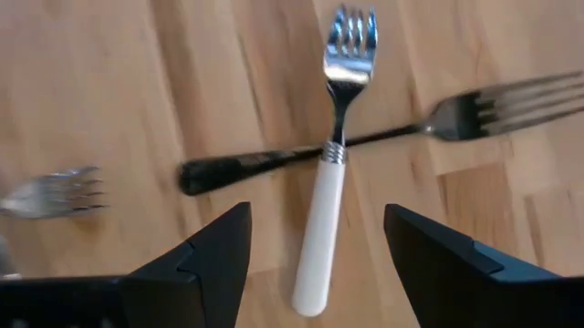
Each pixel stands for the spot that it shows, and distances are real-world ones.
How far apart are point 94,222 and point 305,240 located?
0.117 metres

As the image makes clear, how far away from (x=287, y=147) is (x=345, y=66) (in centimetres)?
5.2

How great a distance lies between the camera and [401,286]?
161mm

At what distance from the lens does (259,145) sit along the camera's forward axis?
0.525 ft

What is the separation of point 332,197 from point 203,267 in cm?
9.8

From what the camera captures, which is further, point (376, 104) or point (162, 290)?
point (376, 104)

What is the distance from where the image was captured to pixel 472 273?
0.062m

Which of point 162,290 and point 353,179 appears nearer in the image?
point 162,290

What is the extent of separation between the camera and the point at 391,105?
158 millimetres

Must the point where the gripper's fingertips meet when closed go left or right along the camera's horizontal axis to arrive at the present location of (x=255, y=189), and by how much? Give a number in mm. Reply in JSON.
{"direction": "left", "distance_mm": 34}

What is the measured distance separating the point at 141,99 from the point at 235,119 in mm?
53

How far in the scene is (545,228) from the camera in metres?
0.159

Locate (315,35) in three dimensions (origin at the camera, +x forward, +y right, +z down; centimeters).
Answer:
(15.7, 0.9, -6.9)

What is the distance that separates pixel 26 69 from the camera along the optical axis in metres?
0.161

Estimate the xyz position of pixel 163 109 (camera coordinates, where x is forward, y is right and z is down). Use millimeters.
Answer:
(160, -73, -30)

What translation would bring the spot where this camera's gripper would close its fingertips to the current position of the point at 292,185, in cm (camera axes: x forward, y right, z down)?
(5.1, -1.3, -0.7)

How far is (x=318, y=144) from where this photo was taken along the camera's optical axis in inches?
6.25

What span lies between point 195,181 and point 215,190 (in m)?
0.012

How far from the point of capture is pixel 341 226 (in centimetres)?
16.1

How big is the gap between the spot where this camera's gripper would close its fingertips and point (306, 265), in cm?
5.6

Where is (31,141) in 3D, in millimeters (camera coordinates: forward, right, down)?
(162, -147, -13)

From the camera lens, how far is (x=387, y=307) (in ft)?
0.531

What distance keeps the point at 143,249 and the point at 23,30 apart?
136mm

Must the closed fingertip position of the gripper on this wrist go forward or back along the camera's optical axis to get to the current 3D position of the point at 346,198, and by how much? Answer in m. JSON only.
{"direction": "forward", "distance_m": 0.051}
